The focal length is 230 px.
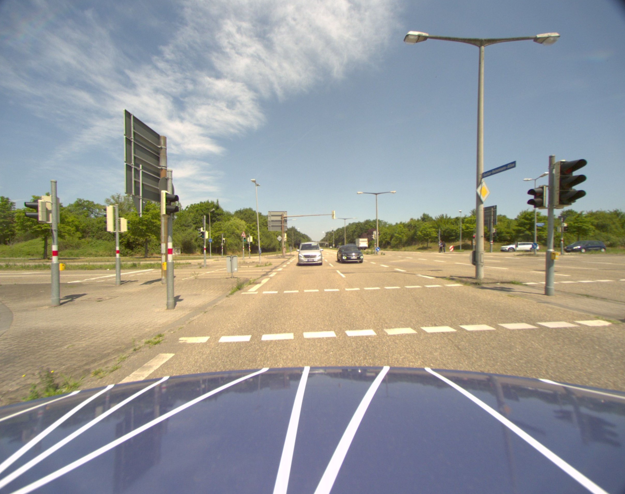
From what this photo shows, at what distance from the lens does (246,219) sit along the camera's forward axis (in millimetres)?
58976

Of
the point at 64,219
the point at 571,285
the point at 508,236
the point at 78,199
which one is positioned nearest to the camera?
the point at 571,285

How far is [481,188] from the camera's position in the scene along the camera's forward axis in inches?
345

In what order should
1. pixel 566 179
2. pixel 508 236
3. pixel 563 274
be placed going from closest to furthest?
pixel 566 179 → pixel 563 274 → pixel 508 236

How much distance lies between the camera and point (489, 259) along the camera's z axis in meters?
20.8

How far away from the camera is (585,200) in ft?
18.9

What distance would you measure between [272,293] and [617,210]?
8198 centimetres

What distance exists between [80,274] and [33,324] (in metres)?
13.1

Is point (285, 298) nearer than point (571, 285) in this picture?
Yes

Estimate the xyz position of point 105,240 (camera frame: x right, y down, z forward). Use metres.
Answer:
(-34.96, -1.04, 38.82)

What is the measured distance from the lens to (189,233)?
41017 millimetres

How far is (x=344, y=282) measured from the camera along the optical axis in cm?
1033

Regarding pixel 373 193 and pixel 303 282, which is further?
pixel 373 193

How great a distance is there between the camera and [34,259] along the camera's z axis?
28.1 m

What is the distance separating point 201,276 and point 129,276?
4888 millimetres

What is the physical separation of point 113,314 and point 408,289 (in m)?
8.92

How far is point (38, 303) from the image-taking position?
24.6ft

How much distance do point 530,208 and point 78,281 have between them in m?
19.9

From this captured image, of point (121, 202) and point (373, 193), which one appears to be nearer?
point (373, 193)

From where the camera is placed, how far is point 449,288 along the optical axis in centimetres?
835

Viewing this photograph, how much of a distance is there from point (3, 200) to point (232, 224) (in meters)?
39.7

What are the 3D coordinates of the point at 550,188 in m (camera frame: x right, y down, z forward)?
(6.27, -1.53, 6.36)

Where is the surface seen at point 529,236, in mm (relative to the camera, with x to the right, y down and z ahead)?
(42242, -1983, 46715)
